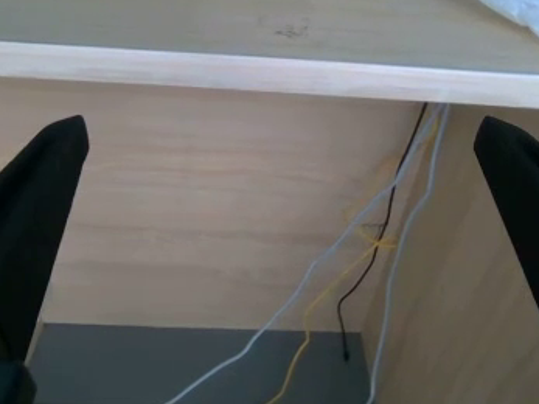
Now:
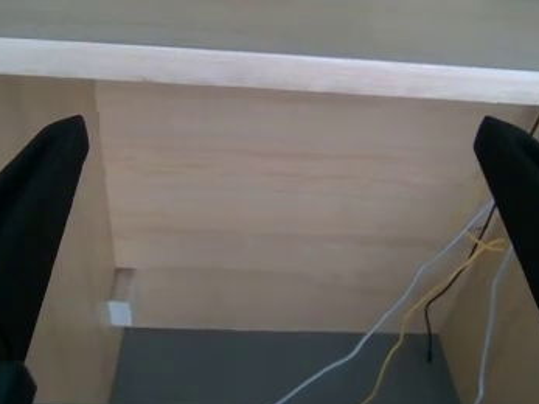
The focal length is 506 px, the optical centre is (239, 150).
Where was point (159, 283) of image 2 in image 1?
[70, 274]
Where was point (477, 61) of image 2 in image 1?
[4, 36]
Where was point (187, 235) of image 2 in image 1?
[89, 227]
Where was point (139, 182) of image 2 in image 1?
hidden
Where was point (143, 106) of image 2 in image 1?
[21, 97]
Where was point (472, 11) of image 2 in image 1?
out of view
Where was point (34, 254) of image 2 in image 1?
on the gripper
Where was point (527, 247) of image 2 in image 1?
on the gripper
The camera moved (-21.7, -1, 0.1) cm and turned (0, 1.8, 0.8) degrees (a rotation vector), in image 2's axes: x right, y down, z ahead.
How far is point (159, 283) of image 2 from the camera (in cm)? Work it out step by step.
Same point in image 1: (70, 274)
Lens distortion: small
Without the rotation = (70, 274) rotated by (0, -1.8, -0.8) degrees = (54, 278)
Shift in x = 54 − 159 = -105 px
Pixels from centre = 54 − 239 = -185 px
Depth = (focal length × move right − pixels from centre × move ahead) ÷ shift = (506 × (-21.7) − (-185) × 0.1) ÷ (-105) = (-10980.2 − (-18.5)) ÷ (-105) = -10961.7 ÷ (-105) = 104.4 cm
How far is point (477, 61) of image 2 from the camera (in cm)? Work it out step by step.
Same point in image 1: (4, 36)
Lens distortion: small
Without the rotation = (4, 36) rotated by (0, -1.8, -0.8) degrees = (-17, 38)
Shift in x = -17 − 477 = -494 px
Pixels from centre = -17 − 239 = -256 px
Depth = (focal length × move right − pixels from centre × move ahead) ÷ shift = (506 × (-21.7) − (-256) × 0.1) ÷ (-494) = (-10980.2 − (-25.6)) ÷ (-494) = -10954.6 ÷ (-494) = 22.2 cm
